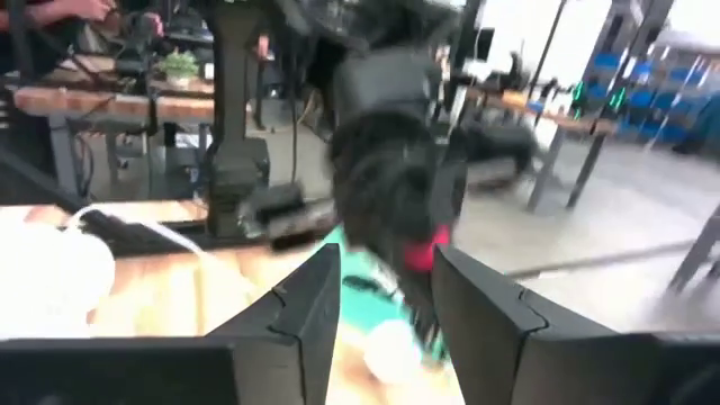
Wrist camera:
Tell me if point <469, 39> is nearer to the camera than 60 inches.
no
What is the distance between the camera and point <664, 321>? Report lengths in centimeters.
213.3 centimeters
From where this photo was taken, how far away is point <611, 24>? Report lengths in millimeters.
3998 millimeters
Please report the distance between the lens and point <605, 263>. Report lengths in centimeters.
264.5 centimeters
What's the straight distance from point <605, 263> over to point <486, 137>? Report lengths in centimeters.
299.6 centimeters
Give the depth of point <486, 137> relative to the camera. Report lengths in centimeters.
23.8 centimeters
